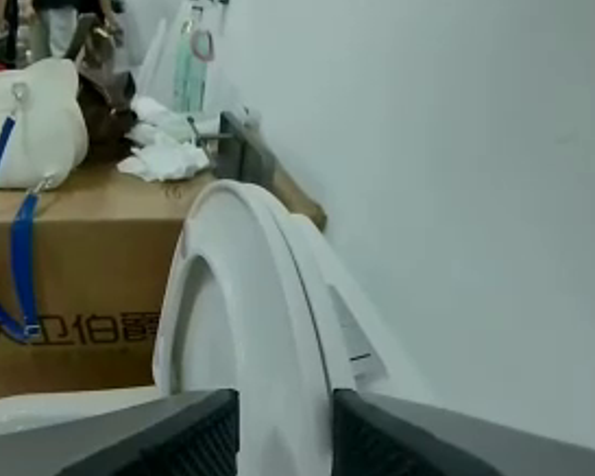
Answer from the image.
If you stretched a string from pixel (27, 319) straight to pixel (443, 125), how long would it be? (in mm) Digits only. 664
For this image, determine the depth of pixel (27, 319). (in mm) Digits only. 440
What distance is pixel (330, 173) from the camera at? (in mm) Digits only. 578
